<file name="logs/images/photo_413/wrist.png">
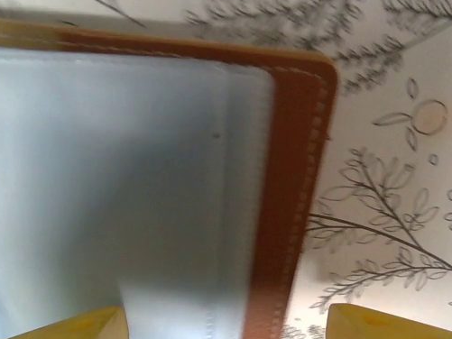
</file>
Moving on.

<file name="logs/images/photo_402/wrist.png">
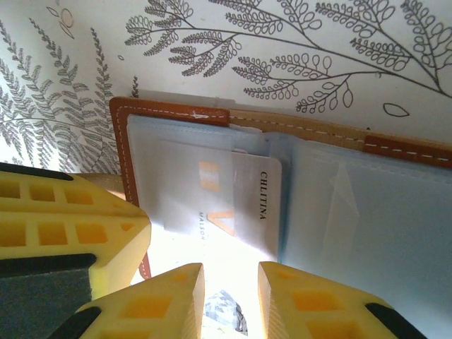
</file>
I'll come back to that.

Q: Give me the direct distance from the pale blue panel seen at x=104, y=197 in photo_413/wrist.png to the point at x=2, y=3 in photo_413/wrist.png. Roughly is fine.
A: Approx. 45 mm.
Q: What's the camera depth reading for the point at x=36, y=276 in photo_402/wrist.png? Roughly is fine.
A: Approx. 70 mm.
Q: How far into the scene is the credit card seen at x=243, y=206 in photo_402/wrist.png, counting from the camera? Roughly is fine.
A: Approx. 101 mm.
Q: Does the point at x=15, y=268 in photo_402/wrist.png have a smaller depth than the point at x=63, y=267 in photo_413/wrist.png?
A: Yes.
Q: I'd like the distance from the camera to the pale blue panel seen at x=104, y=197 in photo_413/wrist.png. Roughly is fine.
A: Approx. 83 mm.
